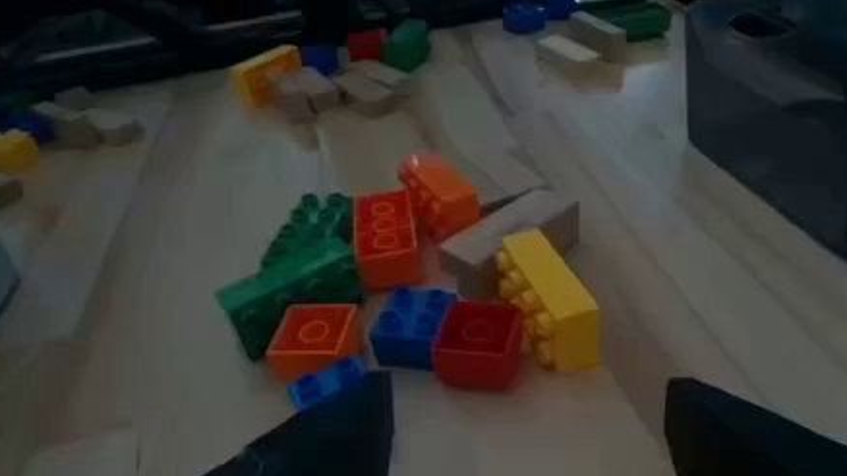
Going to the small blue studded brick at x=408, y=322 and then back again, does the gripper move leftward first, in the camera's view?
Yes
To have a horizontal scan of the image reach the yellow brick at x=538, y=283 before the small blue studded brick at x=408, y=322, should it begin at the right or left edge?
Right
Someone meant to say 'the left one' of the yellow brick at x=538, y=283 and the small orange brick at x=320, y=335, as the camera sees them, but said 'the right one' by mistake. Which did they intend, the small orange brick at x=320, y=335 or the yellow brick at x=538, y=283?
The small orange brick
